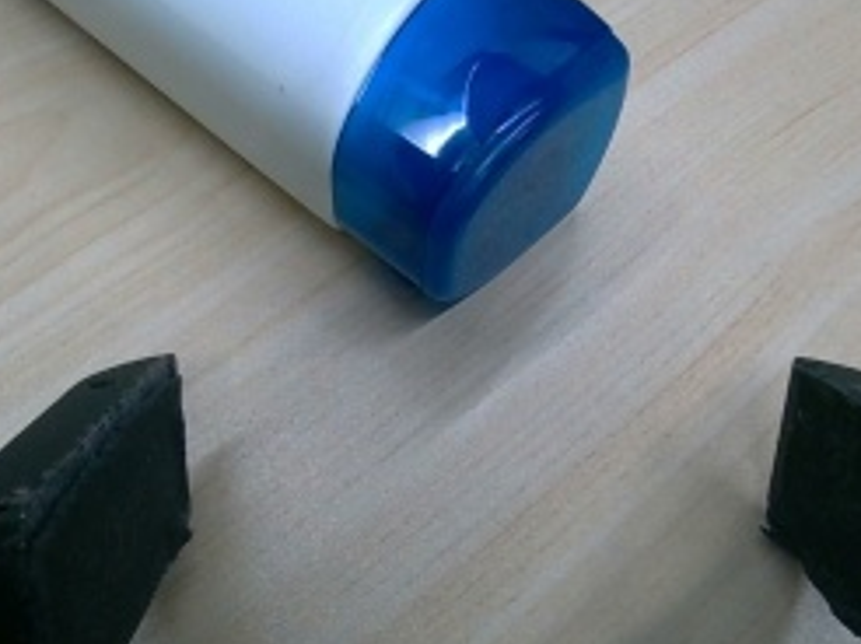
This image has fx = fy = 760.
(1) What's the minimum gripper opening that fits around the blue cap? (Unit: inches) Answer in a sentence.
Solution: Edge to edge, the blue cap spans 1.7 in.
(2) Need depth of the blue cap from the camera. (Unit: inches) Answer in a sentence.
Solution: The blue cap appears at a camera distance of 3.8 in.
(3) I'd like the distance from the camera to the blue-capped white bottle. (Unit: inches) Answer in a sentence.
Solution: Looking through the camera, the blue-capped white bottle is about 3.9 in away.
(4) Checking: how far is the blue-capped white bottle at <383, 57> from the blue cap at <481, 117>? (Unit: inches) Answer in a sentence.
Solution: Measured point to point, the blue-capped white bottle at <383, 57> and the blue cap at <481, 117> are 0.6 in apart.
